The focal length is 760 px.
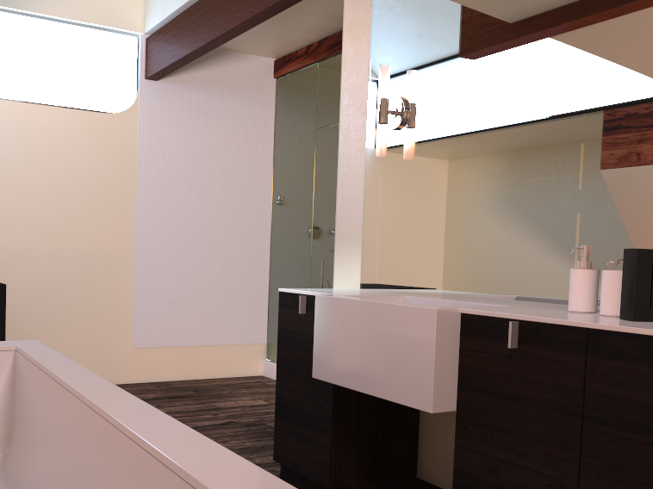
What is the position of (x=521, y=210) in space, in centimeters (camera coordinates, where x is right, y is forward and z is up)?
(58, 227, 10)

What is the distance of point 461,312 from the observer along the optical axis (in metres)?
1.93

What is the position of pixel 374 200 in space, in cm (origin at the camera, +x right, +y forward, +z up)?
(19, 296, 17)

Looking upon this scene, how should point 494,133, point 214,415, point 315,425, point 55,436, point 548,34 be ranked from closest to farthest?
point 55,436, point 548,34, point 494,133, point 315,425, point 214,415

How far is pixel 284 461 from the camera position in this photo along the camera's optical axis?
9.02 ft

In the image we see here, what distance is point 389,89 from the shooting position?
2915 mm

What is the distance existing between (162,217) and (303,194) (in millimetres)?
1047

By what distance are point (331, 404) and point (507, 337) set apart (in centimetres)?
86

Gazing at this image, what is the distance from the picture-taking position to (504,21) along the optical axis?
2.40 m

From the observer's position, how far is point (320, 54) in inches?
218

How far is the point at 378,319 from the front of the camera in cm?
211

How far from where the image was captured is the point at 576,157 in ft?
6.88

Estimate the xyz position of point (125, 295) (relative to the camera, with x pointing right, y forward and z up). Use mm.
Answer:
(-1443, 5566, -372)

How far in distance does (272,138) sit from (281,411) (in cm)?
369

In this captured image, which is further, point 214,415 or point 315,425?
point 214,415

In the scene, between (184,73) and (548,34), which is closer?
(548,34)

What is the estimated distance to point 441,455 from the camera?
8.42 feet

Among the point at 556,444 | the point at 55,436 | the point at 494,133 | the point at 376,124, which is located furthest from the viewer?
the point at 376,124

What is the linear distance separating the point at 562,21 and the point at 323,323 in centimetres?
113

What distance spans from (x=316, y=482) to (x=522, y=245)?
41.6 inches

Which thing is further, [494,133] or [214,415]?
[214,415]

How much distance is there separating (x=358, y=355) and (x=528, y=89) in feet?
3.07

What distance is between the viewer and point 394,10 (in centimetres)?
293
